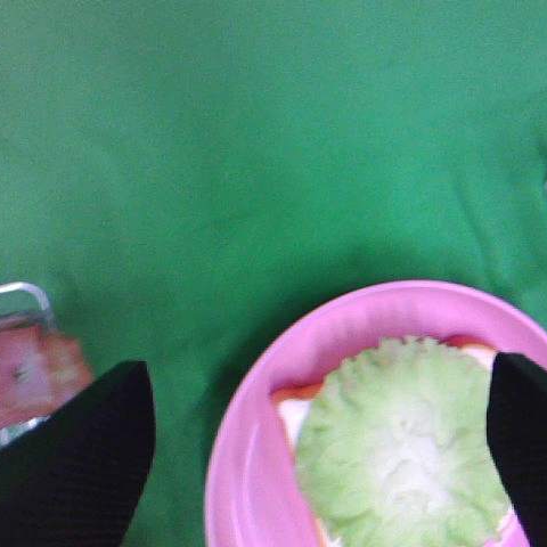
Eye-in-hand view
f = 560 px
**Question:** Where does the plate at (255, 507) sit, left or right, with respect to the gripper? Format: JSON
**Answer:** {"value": "left"}

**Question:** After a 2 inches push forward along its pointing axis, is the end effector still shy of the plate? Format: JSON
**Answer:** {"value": true}

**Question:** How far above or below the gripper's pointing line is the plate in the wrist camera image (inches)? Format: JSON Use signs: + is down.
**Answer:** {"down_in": 5.6}

